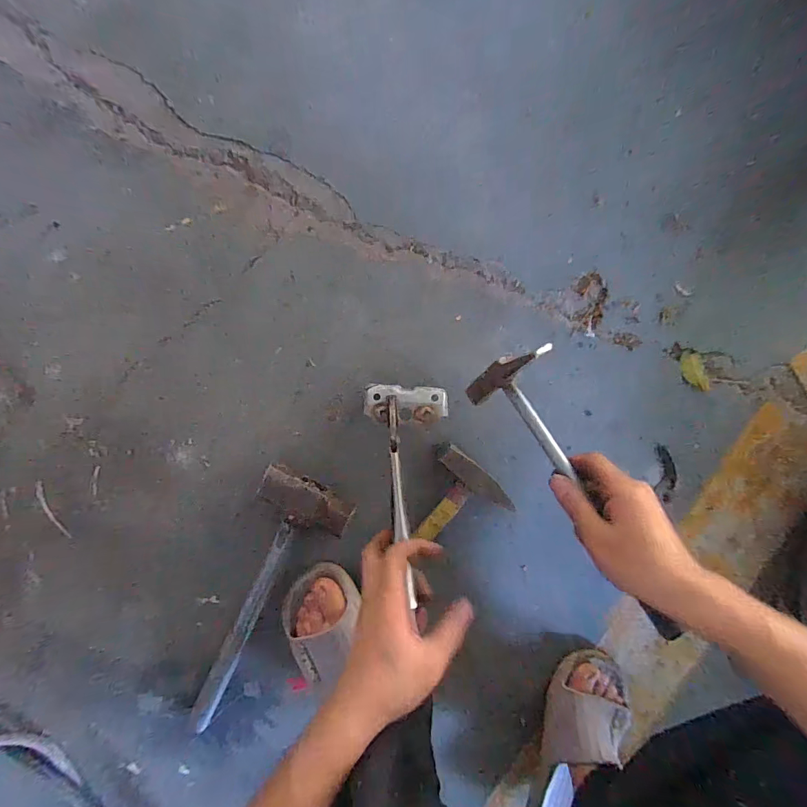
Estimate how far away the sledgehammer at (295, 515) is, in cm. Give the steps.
Opposite edges: (284, 466), (203, 732)
Physical size across the line of sight ≈ 33.3 cm
Size in pixels = √((284 − 203)² + (732 − 466)²) = 278 px
Focal length ≈ 410 px
Depth = focal length × physical size ÷ size in pixels = 410 × 33.3 ÷ 278 = 49.1 cm
